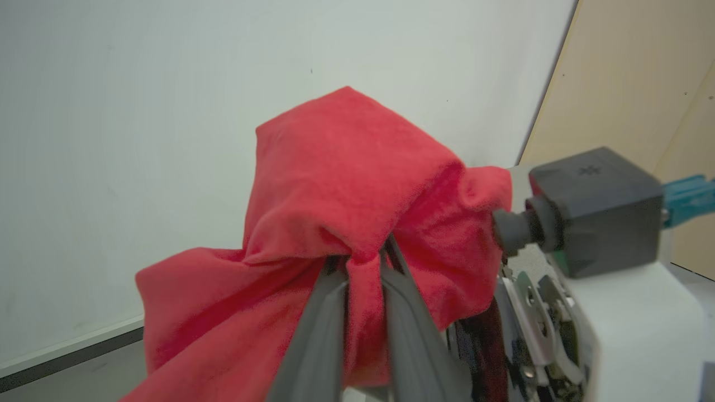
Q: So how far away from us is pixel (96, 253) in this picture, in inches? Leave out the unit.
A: 19.6
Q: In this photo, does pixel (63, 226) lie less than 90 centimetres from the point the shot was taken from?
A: Yes.
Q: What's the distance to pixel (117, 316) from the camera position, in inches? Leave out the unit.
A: 22.3
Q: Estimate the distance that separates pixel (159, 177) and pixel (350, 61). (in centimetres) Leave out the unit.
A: 51.4
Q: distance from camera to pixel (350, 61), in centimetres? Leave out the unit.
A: 68.9
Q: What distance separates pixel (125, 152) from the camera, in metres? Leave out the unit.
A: 0.470
